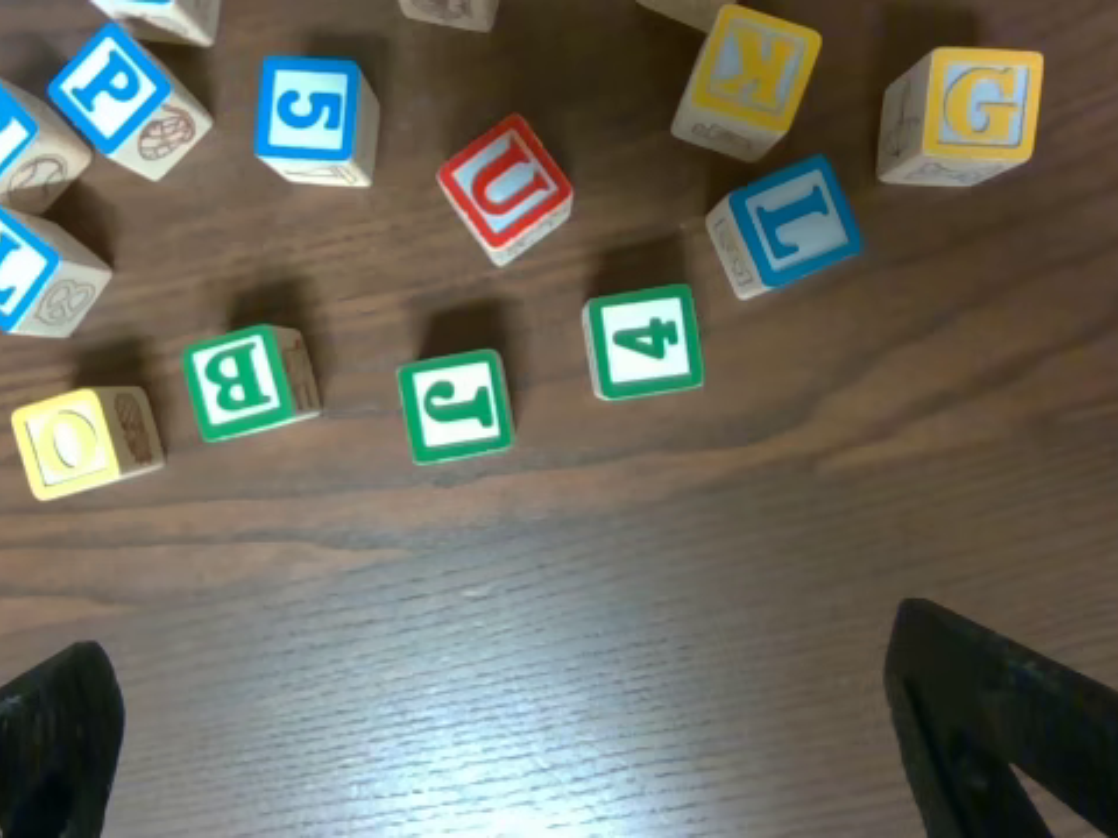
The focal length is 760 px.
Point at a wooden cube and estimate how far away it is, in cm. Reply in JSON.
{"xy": [758, 57], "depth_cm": 21.3}
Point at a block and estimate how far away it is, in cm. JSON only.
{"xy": [960, 115], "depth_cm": 20.9}
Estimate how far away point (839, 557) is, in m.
0.25
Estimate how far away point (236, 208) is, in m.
0.26
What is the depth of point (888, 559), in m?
0.24
